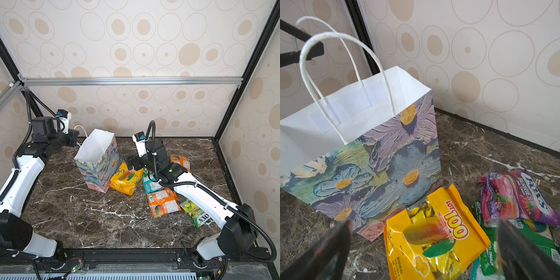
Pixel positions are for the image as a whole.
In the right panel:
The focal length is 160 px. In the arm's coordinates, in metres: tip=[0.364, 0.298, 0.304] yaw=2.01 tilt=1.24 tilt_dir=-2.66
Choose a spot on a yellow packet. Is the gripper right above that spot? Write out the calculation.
Yellow packet: at (432, 242)
Spot straight below the gripper: (441, 274)
Offset right in the picture: about -0.013 m
Offset up in the picture: about 0.043 m
Picture right, in the arm's axes = (cos(yaw), sin(yaw)) = (cos(2.01), sin(2.01)) = (-0.425, 0.905)
Picture up, in the arm's axes = (-sin(yaw), cos(yaw)) = (-0.905, -0.425)
Move = offset right * picture right + offset up * picture up = -0.013 * (-0.425, 0.905) + 0.043 * (-0.905, -0.425) = (-0.033, -0.030) m
New position = tip + move = (0.364, 0.298) + (-0.033, -0.030) = (0.331, 0.268) m
Distance to move = sqrt((-0.033)^2 + (-0.030)^2) = 0.045 m
Lined up (within 0.02 m)? 0.045 >= 0.02, so no
